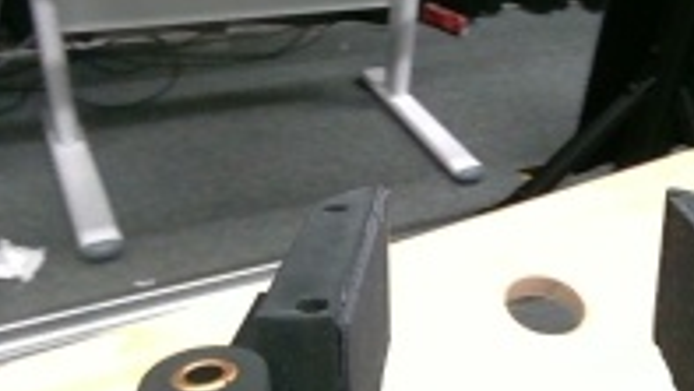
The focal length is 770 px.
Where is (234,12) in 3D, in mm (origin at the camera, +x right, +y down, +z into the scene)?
(-227, -379, 1640)

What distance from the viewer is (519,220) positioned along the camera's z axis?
1.647ft

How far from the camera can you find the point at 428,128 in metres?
1.71

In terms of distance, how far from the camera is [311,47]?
2.08 meters

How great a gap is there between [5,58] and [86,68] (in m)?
0.17

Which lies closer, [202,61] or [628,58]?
[628,58]

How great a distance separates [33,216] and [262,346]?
4.867ft

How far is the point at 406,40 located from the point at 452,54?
410 mm

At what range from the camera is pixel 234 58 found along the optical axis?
1999 millimetres

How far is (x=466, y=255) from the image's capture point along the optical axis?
0.47m

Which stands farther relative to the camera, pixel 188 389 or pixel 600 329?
pixel 600 329

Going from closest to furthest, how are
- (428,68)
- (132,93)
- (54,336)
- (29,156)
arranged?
(54,336), (29,156), (132,93), (428,68)

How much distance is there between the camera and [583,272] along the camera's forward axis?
464 millimetres

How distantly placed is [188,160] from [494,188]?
2.090ft

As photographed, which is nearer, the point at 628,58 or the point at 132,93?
the point at 628,58

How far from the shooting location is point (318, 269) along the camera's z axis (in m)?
0.08

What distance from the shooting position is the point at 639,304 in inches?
17.41

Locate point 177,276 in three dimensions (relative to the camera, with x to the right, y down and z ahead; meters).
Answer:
(-0.279, 0.137, 1.337)

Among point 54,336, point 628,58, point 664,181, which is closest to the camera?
point 664,181

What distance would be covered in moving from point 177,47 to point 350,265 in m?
2.02

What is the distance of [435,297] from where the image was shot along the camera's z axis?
17.28 inches

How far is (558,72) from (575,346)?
1779 mm

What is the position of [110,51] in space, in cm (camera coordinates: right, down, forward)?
(-57.1, -35.5, 198.5)
